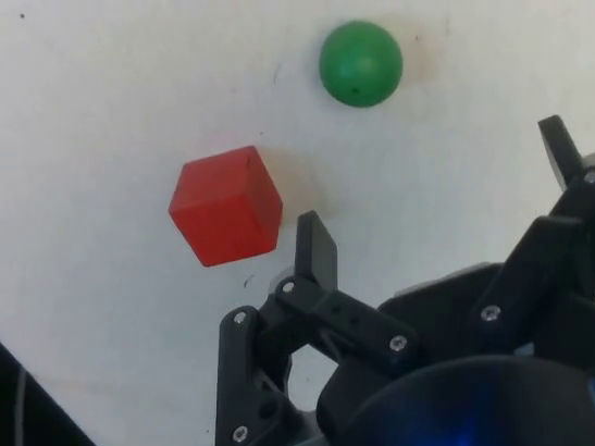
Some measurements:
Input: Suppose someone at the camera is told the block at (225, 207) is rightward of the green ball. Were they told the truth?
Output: no
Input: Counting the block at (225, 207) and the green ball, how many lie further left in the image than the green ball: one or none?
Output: one
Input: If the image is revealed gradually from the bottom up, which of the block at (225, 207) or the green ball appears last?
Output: the green ball
